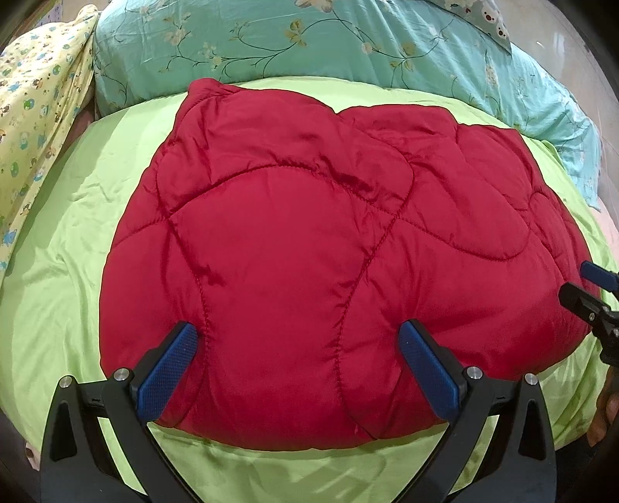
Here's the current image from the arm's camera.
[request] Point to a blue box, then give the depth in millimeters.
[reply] This photo doesn't show any blue box.
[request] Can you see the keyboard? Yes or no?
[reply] no
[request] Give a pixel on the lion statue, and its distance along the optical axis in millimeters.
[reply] I can't find the lion statue in this picture.
[request] Where in the image do you see the red quilted padded garment, and how far from the camera (in millimeters)?
[reply] [309, 240], 113 millimetres
